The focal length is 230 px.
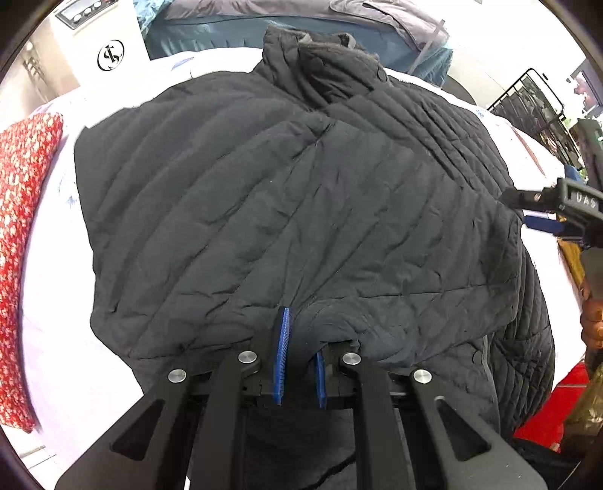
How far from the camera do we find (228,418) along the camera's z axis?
47 millimetres

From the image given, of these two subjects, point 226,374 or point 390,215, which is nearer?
point 226,374

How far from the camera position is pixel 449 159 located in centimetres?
17.6

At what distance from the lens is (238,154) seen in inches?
5.10

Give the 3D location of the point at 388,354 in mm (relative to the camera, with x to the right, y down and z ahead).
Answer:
(54, 63, 127)

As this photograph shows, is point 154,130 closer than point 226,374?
No

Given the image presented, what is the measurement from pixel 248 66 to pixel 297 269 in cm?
30.6

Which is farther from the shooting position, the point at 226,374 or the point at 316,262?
the point at 316,262

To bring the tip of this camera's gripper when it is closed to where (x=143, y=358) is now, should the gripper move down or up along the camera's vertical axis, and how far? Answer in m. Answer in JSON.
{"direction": "down", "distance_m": 0.036}

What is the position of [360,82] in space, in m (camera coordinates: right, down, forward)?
(0.060, -0.175, 0.184)

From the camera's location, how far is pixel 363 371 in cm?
6.9

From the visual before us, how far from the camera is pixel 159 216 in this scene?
0.411 ft

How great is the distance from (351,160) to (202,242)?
0.11 m

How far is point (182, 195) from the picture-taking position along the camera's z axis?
0.13 m

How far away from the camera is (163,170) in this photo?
126 millimetres

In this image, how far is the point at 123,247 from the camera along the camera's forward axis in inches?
4.80

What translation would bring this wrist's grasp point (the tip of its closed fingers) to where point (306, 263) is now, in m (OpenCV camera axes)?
(0.003, -0.029, 0.000)

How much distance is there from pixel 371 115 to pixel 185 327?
0.669 ft

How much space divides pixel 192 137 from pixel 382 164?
13.6 cm

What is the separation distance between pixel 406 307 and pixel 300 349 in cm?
8.4

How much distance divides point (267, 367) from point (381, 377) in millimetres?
40

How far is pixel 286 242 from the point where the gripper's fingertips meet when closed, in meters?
0.04

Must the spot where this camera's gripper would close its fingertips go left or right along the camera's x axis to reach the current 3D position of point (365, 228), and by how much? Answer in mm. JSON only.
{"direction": "right", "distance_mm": 41}

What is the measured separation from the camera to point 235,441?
4.1 centimetres

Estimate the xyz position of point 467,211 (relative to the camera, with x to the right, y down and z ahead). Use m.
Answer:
(0.152, -0.038, 0.169)
